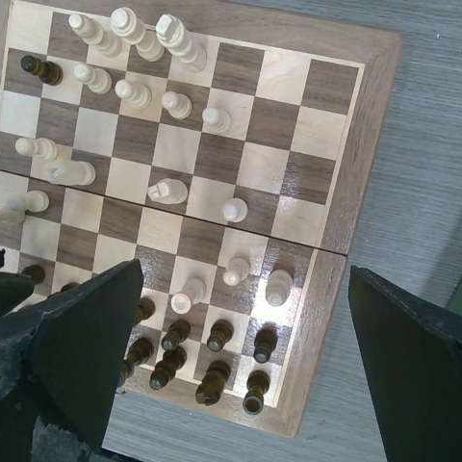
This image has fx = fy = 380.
Question: If a card slides sideways across the lens and the dark brown rook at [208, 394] is still visible after the dark pawn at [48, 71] is hidden, which side did the card come from, right or left?
Answer: Left

Question: Exchanging the dark pawn with the dark brown rook, does the dark brown rook travel toward the image's left or right side?
Answer: Left

Question: Bucketing x into two bins where bin 0 is the left half, which does the part of the board at [302, 84] fall in, column 0 or column 1?
Answer: Column 1

Question: With image rows numbered from the top starting at zero, is the row number of the dark brown rook smaller than that of the dark pawn?
Answer: No

